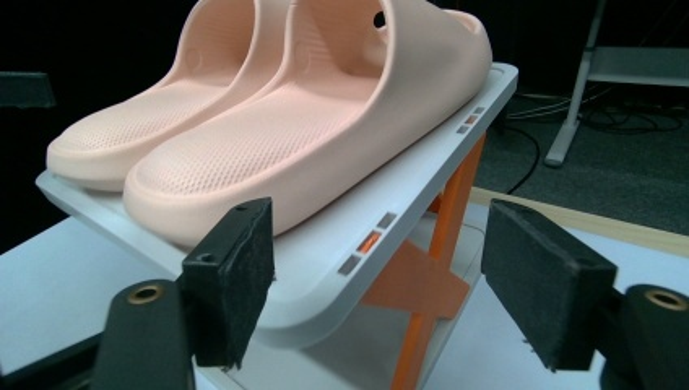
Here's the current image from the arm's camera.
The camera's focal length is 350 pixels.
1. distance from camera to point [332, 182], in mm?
~151 millimetres
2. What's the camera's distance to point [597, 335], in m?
~0.066 metres
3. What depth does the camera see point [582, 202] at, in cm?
~133.8 centimetres
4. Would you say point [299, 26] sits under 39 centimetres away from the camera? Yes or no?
Yes
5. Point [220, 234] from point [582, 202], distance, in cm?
~157.2 centimetres
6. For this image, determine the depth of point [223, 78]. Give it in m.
~0.283 metres
